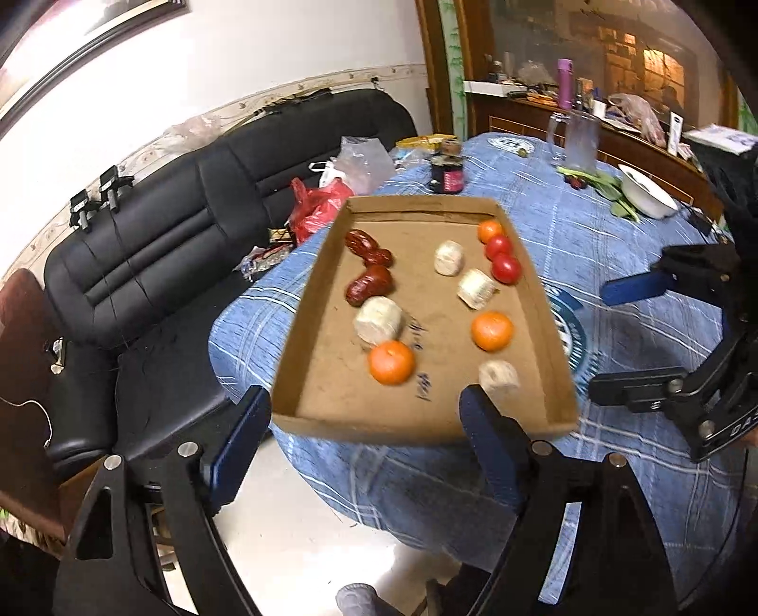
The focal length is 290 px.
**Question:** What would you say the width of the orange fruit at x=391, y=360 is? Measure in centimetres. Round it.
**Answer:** 3cm

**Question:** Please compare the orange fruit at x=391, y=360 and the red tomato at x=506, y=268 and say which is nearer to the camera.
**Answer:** the orange fruit

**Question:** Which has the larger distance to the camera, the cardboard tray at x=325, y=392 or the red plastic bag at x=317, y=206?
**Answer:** the red plastic bag

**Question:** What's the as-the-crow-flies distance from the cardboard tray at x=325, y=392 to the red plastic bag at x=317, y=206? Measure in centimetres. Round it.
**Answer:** 73cm

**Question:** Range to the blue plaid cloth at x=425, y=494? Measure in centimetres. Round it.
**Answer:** 16cm

